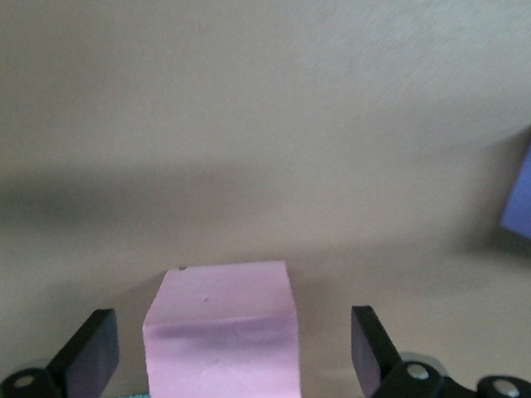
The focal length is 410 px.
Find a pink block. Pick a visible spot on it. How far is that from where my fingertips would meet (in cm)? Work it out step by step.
Where the fingertips would meet: pixel (235, 313), depth ≈ 16.4 cm
Pink block: pixel (221, 323), depth ≈ 15.4 cm
Forward = object depth − fingertip depth = 15.4 − 16.4 = -1.0 cm
Right of the fingertips ≈ -0.5 cm
Down from the fingertips ≈ 0.0 cm
Straight-line distance = √(forward² + right² + down²) = √((-1.0)² + (-0.5)² + 0.0²) = 1.1 cm
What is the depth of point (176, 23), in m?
0.202
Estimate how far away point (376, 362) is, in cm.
11.6
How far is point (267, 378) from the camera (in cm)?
15.7
